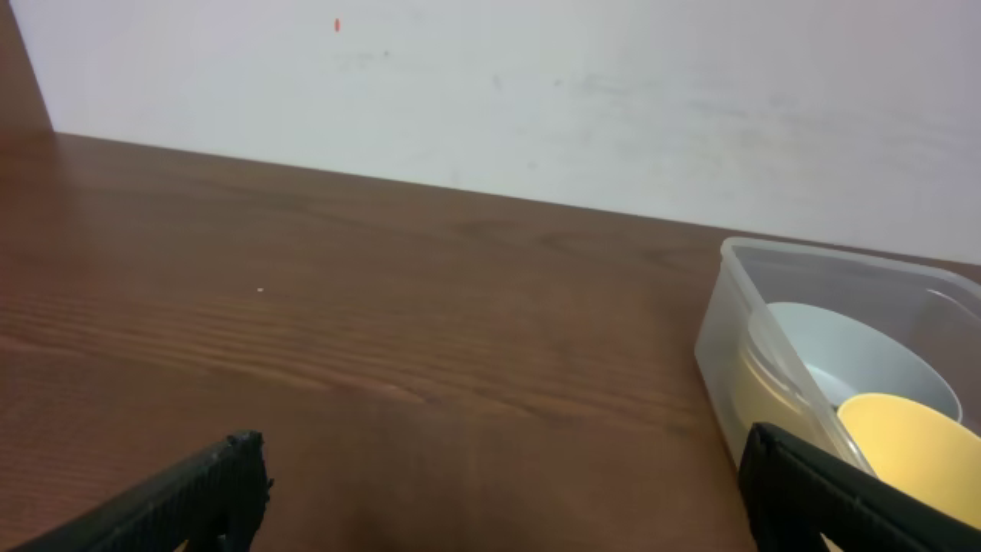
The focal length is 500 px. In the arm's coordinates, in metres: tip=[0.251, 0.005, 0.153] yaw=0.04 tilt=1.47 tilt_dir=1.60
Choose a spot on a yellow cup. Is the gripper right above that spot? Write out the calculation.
Yellow cup: pixel (921, 450)
Where the gripper would land: below the image
Error right in the image ≈ 0.223 m
Error up in the image ≈ 0.096 m
Image right, in the arm's axes = (cos(yaw), sin(yaw)) = (cos(0.04), sin(0.04)) = (0.999, 0.040)
Image up, in the arm's axes = (-sin(yaw), cos(yaw)) = (-0.040, 0.999)
Move = error right × image right + error up × image up = 0.223 × (0.999, 0.040) + 0.096 × (-0.040, 0.999) = (0.219, 0.105) m
New position = tip + move = (0.251, 0.005) + (0.219, 0.105) = (0.470, 0.110) m
Distance to move = √(0.219² + 0.105²) = 0.243 m
Lined up (within 0.02 m)? 0.243 ≥ 0.02, so no
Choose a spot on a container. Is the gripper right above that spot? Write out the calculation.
Container: pixel (911, 301)
Where the gripper would land: below the image
Error right in the image ≈ 0.336 m
Error up in the image ≈ 0.249 m
Image right, in the arm's axes = (cos(yaw), sin(yaw)) = (cos(0.04), sin(0.04)) = (0.999, 0.040)
Image up, in the arm's axes = (-sin(yaw), cos(yaw)) = (-0.040, 0.999)
Move = error right × image right + error up × image up = 0.336 × (0.999, 0.040) + 0.249 × (-0.040, 0.999) = (0.326, 0.262) m
New position = tip + move = (0.251, 0.005) + (0.326, 0.262) = (0.577, 0.267) m
Distance to move = √(0.326² + 0.262²) = 0.418 m
Lined up (within 0.02 m)? 0.418 ≥ 0.02, so no
